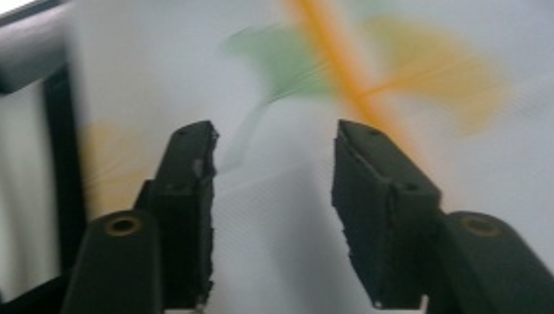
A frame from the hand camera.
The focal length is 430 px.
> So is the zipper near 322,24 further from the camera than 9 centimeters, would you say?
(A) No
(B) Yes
B
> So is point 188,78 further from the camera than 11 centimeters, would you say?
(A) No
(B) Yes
B
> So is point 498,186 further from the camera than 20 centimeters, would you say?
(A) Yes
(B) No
B
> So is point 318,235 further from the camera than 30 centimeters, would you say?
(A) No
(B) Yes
A
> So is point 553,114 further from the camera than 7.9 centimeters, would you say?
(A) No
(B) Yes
B
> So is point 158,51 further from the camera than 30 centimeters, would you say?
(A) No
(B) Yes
A
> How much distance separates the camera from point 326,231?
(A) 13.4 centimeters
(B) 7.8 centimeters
A
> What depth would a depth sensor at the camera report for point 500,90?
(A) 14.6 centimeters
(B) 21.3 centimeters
A
